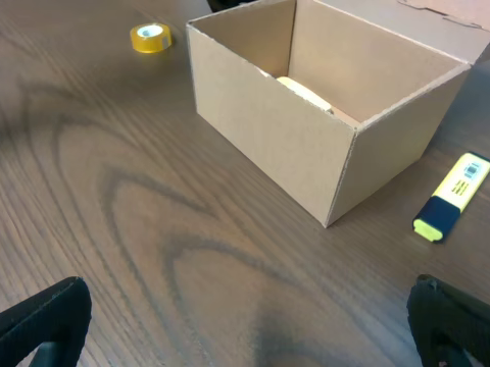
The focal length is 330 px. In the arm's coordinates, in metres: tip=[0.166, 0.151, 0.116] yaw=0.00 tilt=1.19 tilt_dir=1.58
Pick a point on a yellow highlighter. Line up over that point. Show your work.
Yellow highlighter: at (435, 220)
Spot straight below the gripper: below the picture
Offset right in the picture ≈ 0.144 m
Offset up in the picture ≈ 0.115 m
Picture right, in the arm's axes = (cos(yaw), sin(yaw)) = (cos(0.00), sin(0.00)) = (1.000, 0.000)
Picture up, in the arm's axes = (-sin(yaw), cos(yaw)) = (0.000, 1.000)
Move = offset right × picture right + offset up × picture up = 0.144 × (1.000, 0.000) + 0.115 × (0.000, 1.000) = (0.144, 0.115) m
Target = tip + move = (0.166, 0.151) + (0.144, 0.115) = (0.310, 0.266) m
Distance to move = √(0.144² + 0.115²) = 0.184 m
Lined up before the move (within 0.02 m)? 0.184 ≥ 0.02, so no
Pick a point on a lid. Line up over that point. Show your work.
Lid: at (476, 30)
Spot straight below the gripper: below the picture
Offset right in the picture ≈ 0.216 m
Offset up in the picture ≈ 0.282 m
Picture right, in the arm's axes = (cos(yaw), sin(yaw)) = (cos(0.00), sin(0.00)) = (1.000, 0.000)
Picture up, in the arm's axes = (-sin(yaw), cos(yaw)) = (0.000, 1.000)
Move = offset right × picture right + offset up × picture up = 0.216 × (1.000, 0.000) + 0.282 × (0.000, 1.000) = (0.216, 0.282) m
Target = tip + move = (0.166, 0.151) + (0.216, 0.282) = (0.382, 0.433) m
Distance to move = √(0.216² + 0.282²) = 0.355 m
Lined up before the move (within 0.02 m)? 0.355 ≥ 0.02, so no
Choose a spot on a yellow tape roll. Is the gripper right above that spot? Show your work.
Yellow tape roll: at (149, 35)
Spot straight below the gripper: below the picture
Offset right in the picture ≈ -0.136 m
Offset up in the picture ≈ 0.416 m
Picture right, in the arm's axes = (cos(yaw), sin(yaw)) = (cos(0.00), sin(0.00)) = (1.000, 0.000)
Picture up, in the arm's axes = (-sin(yaw), cos(yaw)) = (0.000, 1.000)
Move = offset right × picture right + offset up × picture up = -0.136 × (1.000, 0.000) + 0.416 × (0.000, 1.000) = (-0.136, 0.416) m
Target = tip + move = (0.166, 0.151) + (-0.136, 0.416) = (0.030, 0.567) m
Distance to move = √((-0.136)² + 0.416²) = 0.438 m
Lined up (within 0.02 m)? 0.438 ≥ 0.02, so no
